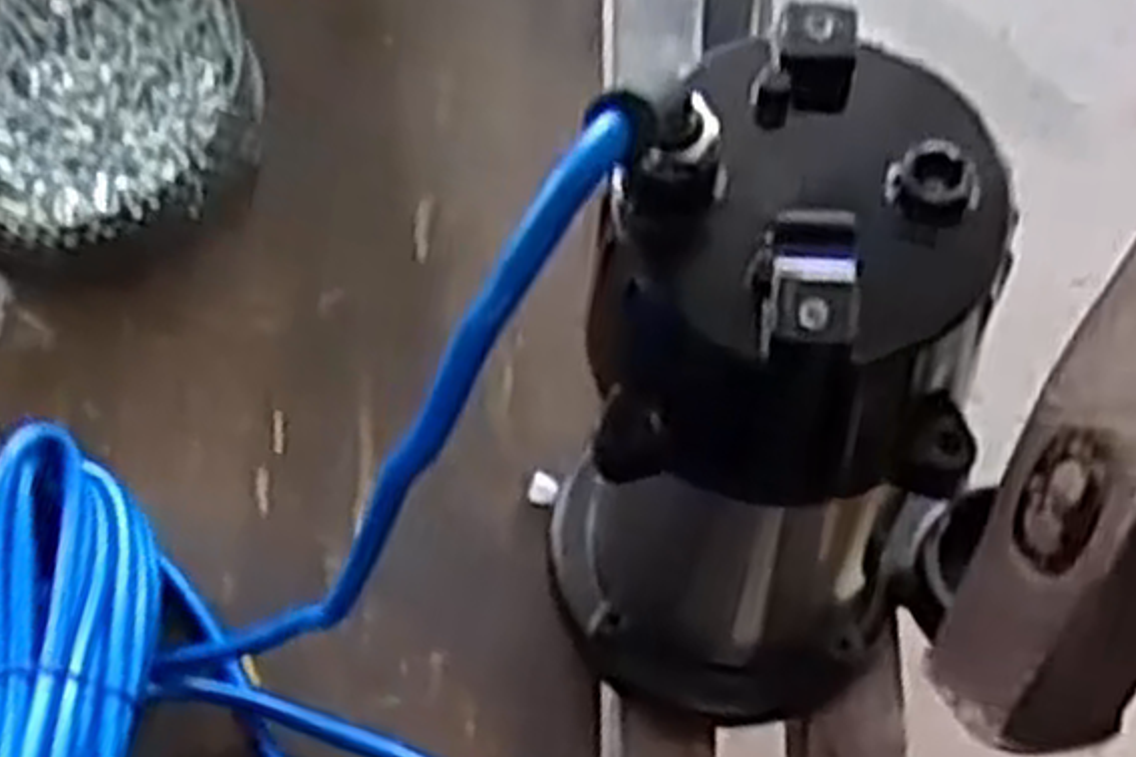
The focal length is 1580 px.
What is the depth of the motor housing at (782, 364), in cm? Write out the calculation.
Edges: (849, 9), (714, 724)
True size ≈ 19.3 cm
Size in pixels = √((849 − 714)² + (724 − 9)²) = 728 px
Distance = focal length × true size ÷ size in pixels = 1580 × 19.3 ÷ 728 = 41.9 cm
